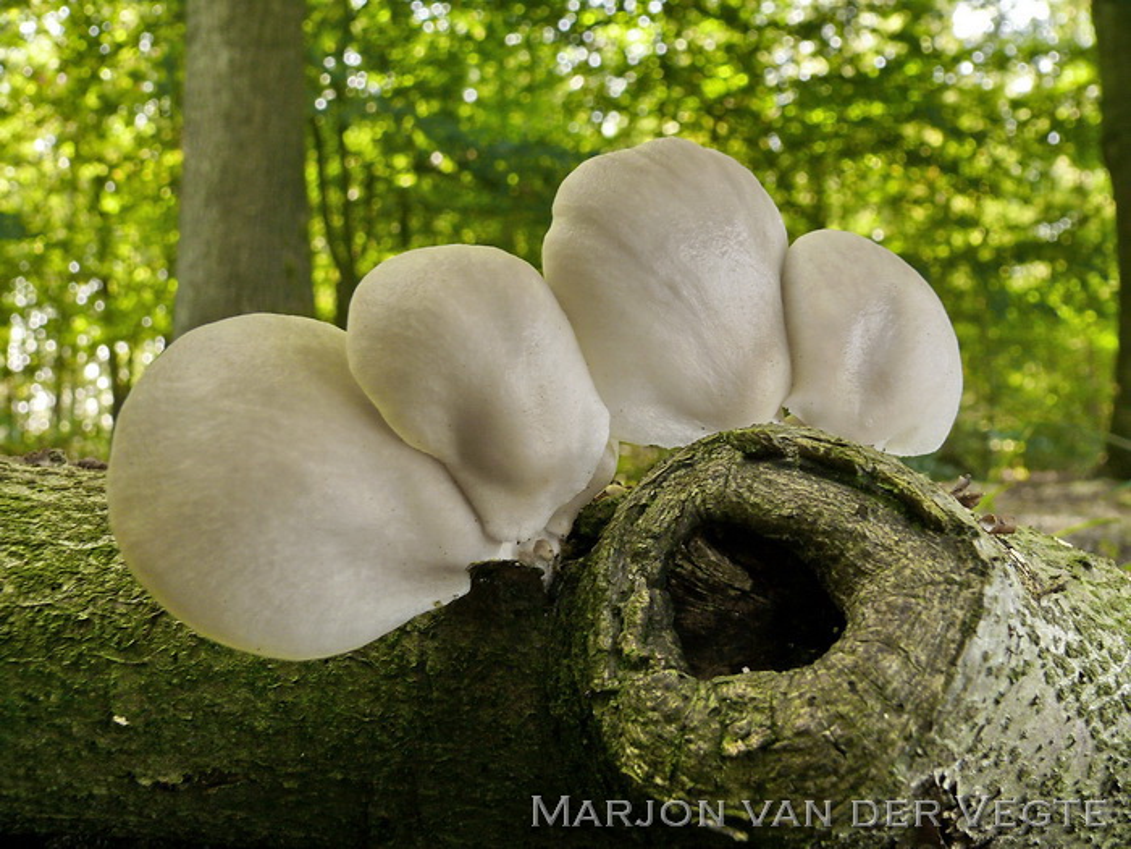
how wide would u say the white mushroom @ x=280, y=495 is
=> Somewhere near 8.1 cm.
What would the fungus growing on log @ x=503, y=398 measure tip to tip?
=> I make the fungus growing on log @ x=503, y=398 about 19.6 cm.
will need to grip the knot hole in log @ x=748, y=604, how wide is it
=> 4.3 cm wide.
What distance separates the knot hole in log @ x=748, y=604 from the camera?
=> That's 27.0 cm.
How far off is the fungus growing on log @ x=503, y=398 from whoever took this picture?
=> The fungus growing on log @ x=503, y=398 sits about 26.5 cm away.
